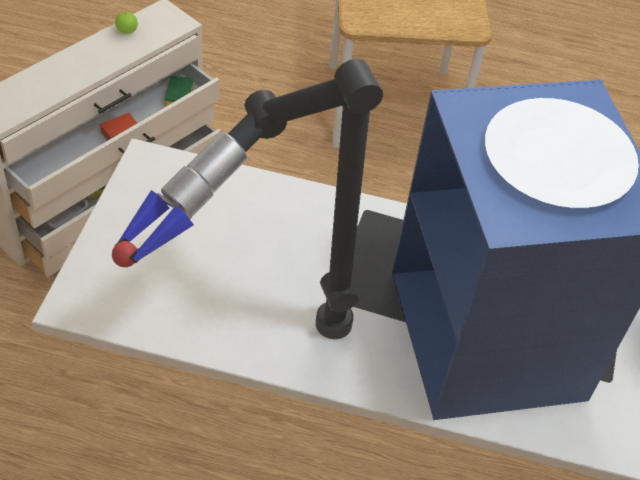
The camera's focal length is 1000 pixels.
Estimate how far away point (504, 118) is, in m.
1.54
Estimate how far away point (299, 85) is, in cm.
333.9
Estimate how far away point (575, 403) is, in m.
1.80
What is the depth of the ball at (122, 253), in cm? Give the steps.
True size ≈ 3.7 cm
Edge pixels: (121, 266), (125, 241)
Apparent size = √((125 − 121)² + (266 − 241)²) = 25 px
Depth = focal length × true size / apparent size = 1000 × 3.7 / 25 = 148.0 cm
